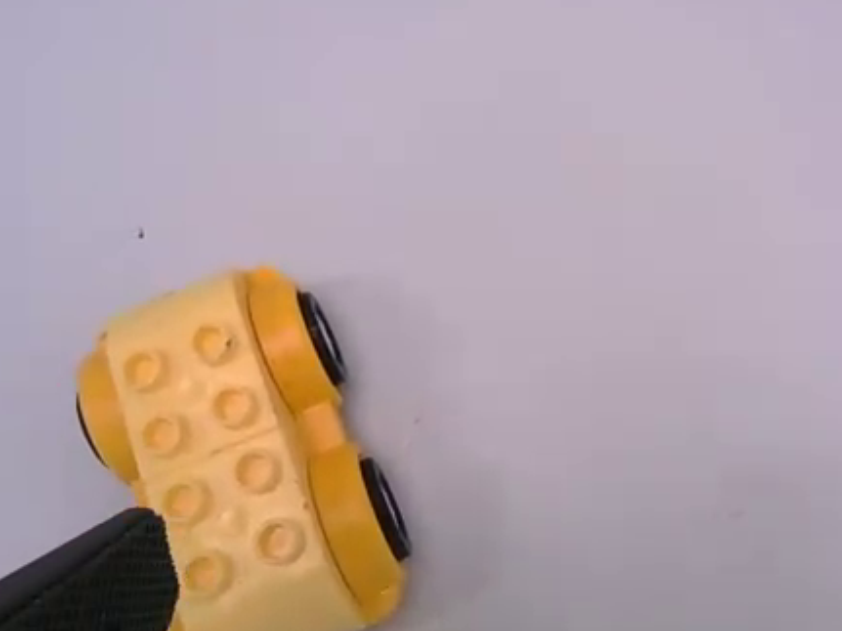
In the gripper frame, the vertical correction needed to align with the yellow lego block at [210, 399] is 2.8 centimeters down.
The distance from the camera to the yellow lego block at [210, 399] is 17.0 centimeters.
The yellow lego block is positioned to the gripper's left.
